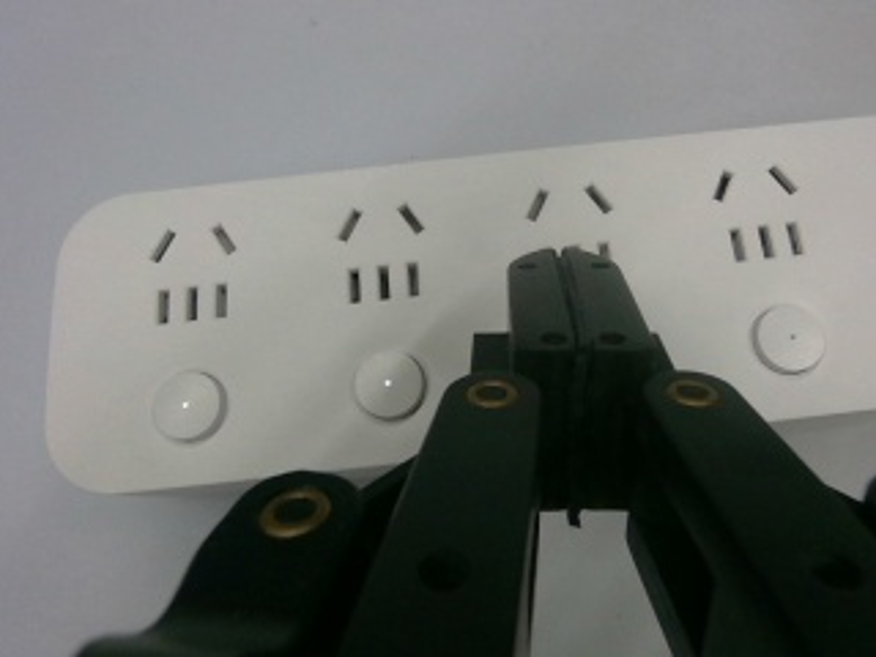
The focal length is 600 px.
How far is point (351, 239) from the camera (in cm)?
13.2
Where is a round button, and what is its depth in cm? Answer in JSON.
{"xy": [789, 332], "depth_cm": 12.5}
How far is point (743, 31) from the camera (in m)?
0.179
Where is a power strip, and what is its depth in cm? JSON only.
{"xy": [272, 305], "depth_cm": 12.8}
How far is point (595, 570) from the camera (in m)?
0.143
